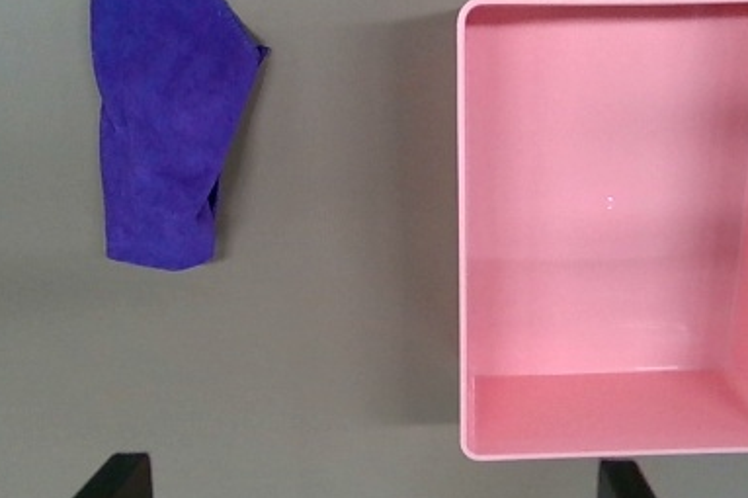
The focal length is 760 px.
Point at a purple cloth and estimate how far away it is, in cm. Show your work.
Location: (178, 59)
Opposite edges: (102, 109), (246, 98)
Size in pixels = √((246 − 102)² + (109 − 98)²) = 144 px
True size ≈ 10.5 cm
Distance = focal length × true size / size in pixels = 760 × 10.5 / 144 = 55.4 cm
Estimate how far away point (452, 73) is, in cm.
55.6
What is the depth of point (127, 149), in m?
0.543
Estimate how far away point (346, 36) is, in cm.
54.8
